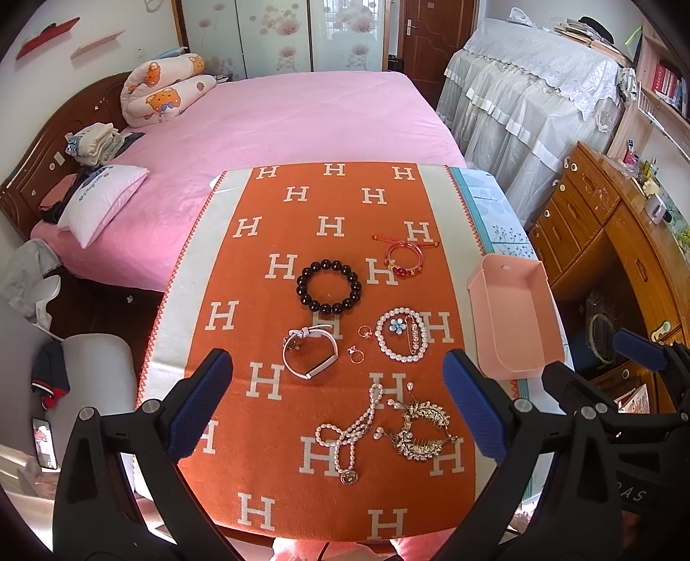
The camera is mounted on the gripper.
The point at <357, 77> is how far from the camera? [millimeters] Number only.
=> 1693
how far apart the point at <290, 331> and the orange H-patterned cloth located at <280, 207>
[millimeters] Number only. Answer "None" if you can't see it.
=> 301
Checking: how far is the pink bed located at <280, 117> from my camera right now? [millimeters] Number only. Answer "None" if you can't see it.
=> 1244
Please determine whether the point at <305, 157> is closer to the camera than the point at <539, 225>. Yes or no?
=> Yes.
